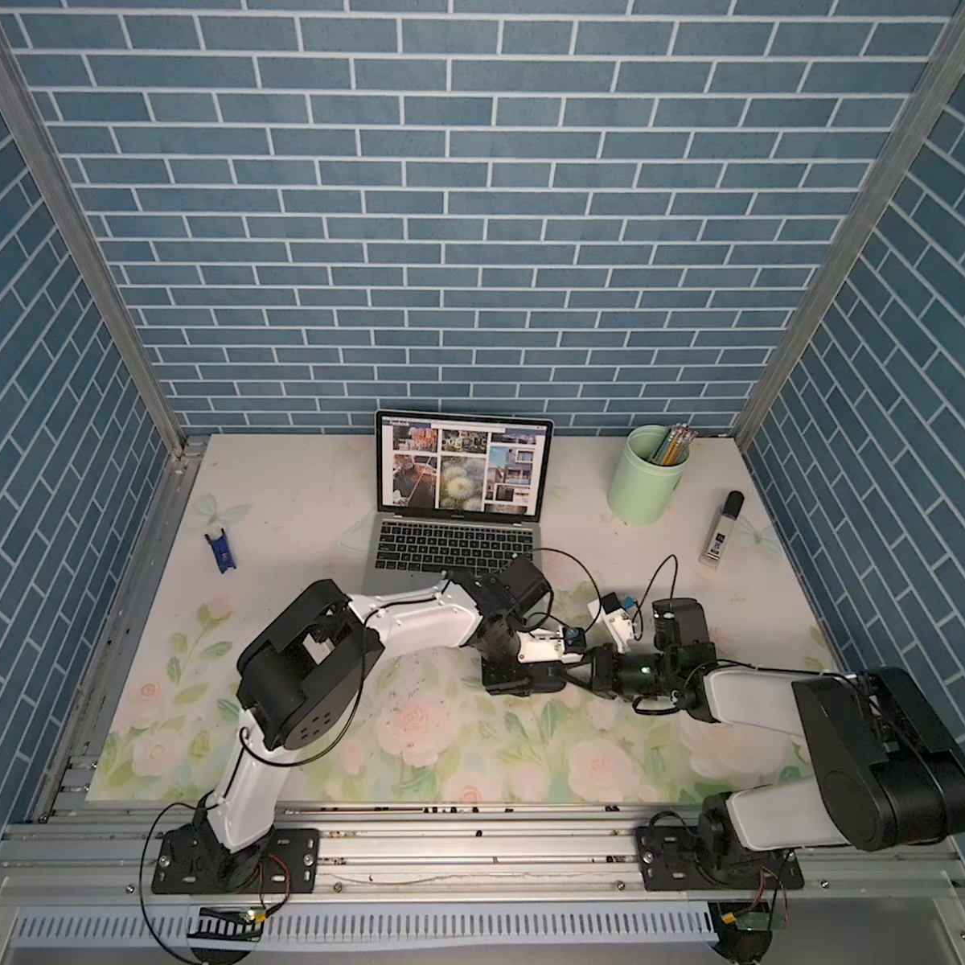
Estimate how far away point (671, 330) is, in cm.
106.8
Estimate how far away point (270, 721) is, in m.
0.52
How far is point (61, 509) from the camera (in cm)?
88.7
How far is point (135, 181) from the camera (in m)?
0.87
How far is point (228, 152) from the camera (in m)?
0.84
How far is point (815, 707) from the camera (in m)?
0.48
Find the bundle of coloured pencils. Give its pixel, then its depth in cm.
(673, 448), 100.6 cm
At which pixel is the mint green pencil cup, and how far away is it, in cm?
(642, 492), 105.9 cm
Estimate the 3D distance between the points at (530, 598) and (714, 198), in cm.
66.4
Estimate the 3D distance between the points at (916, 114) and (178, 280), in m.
1.10
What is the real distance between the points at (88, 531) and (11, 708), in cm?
28.0
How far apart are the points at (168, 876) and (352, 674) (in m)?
0.48
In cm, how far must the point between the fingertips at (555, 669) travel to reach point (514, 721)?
9.7
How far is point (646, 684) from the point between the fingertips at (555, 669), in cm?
14.1
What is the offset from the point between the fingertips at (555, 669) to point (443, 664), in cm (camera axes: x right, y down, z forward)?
-16.7, 0.2, 3.3
